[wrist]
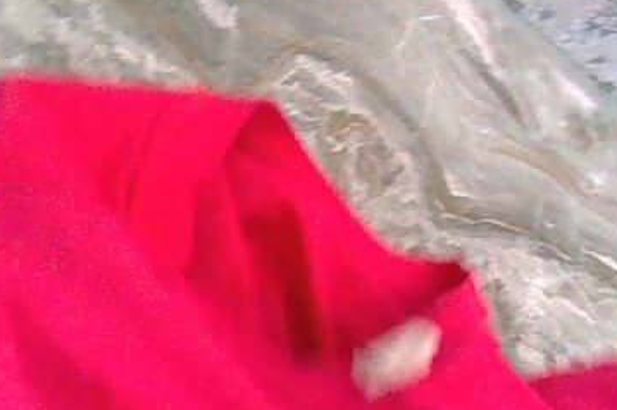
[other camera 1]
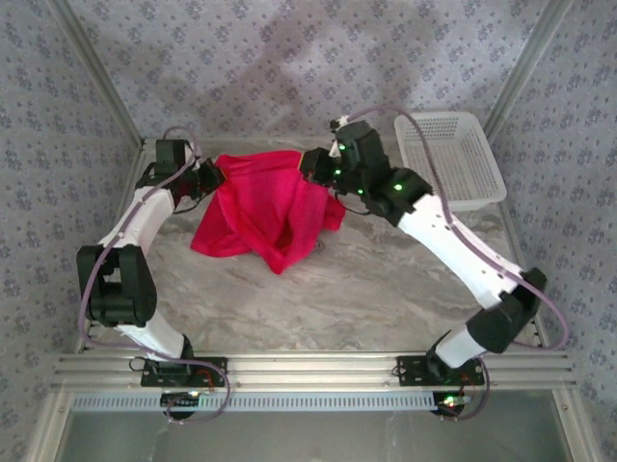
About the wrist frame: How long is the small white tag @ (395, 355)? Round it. 4 centimeters.
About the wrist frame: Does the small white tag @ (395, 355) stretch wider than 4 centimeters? No.
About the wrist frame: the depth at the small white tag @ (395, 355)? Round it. 29 centimeters.
